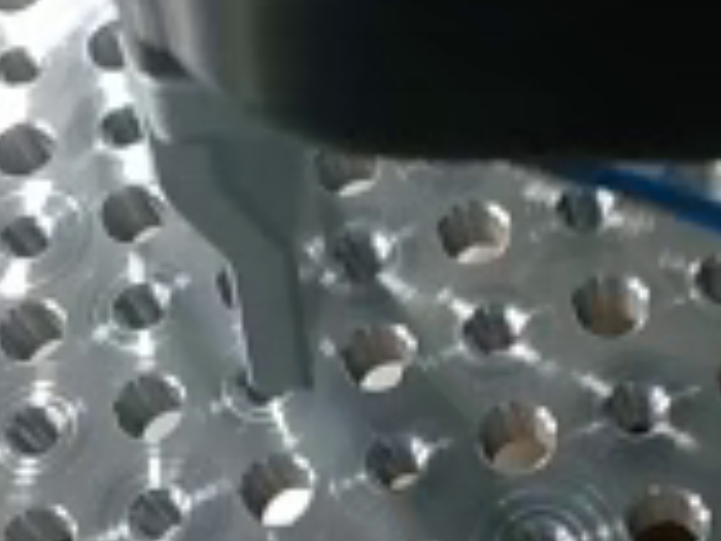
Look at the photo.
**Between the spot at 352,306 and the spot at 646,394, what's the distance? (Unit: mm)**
38

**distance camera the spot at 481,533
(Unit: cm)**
17.4

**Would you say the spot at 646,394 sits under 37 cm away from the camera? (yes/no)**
Yes.

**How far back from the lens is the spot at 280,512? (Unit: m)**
0.180

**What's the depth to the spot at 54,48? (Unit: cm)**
22.2

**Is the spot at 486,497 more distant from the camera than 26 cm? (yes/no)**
No.

